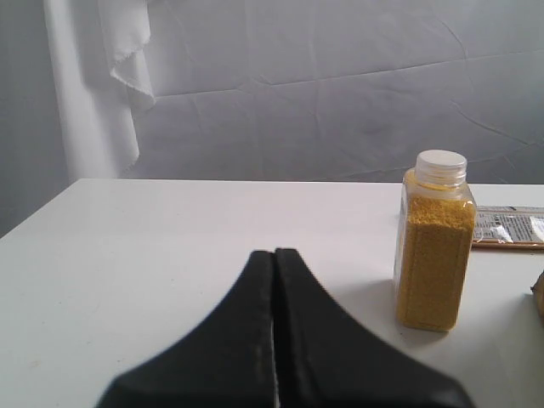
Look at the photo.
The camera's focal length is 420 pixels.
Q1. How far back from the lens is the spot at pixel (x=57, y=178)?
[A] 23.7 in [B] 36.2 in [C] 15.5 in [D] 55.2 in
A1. [B] 36.2 in

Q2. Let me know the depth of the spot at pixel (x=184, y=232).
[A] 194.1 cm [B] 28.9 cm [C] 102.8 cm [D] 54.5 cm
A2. [D] 54.5 cm

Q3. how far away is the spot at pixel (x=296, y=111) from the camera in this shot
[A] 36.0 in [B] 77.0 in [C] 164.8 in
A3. [A] 36.0 in

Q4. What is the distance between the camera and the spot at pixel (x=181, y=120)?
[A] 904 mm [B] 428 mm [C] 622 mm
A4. [A] 904 mm

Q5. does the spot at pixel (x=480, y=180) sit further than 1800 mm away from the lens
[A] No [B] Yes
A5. [A] No

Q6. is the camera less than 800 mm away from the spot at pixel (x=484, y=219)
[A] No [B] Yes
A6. [B] Yes

